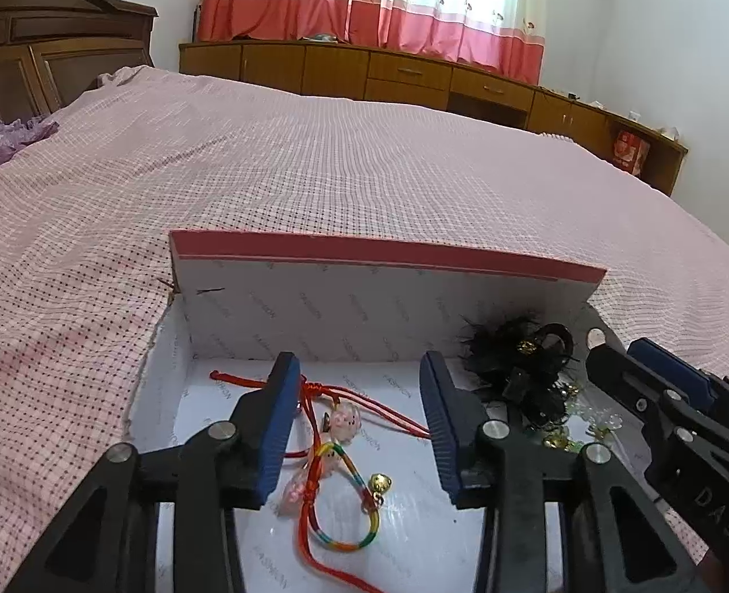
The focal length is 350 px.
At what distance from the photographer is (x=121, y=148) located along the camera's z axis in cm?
44.5

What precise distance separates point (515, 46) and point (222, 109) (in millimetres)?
2248

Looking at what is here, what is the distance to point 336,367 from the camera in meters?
0.209

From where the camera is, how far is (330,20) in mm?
1671

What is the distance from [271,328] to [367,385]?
0.064 meters

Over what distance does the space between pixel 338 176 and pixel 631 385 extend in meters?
0.415

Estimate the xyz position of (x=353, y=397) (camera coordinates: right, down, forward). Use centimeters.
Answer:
(-0.6, 5.5, 18.7)

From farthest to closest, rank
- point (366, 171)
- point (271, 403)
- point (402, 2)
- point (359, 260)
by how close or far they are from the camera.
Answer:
point (402, 2) > point (366, 171) > point (359, 260) > point (271, 403)

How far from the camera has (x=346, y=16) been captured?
167.6cm

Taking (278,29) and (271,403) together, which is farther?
(278,29)

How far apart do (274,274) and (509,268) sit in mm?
129

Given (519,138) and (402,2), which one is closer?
(519,138)

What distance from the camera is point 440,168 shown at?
54.0cm

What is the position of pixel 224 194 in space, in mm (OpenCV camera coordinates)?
(-156, -113, 362)

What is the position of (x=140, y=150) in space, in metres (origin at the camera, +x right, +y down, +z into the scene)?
(-0.365, -0.234, 0.456)

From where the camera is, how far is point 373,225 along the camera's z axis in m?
0.349

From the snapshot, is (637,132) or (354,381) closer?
(354,381)

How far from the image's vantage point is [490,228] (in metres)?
0.390

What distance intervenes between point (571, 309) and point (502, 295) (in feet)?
0.209

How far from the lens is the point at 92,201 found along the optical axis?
318 mm

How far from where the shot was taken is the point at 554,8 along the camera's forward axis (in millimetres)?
1694

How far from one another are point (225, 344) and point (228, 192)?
238mm

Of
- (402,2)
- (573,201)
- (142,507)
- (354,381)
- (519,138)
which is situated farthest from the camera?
(402,2)
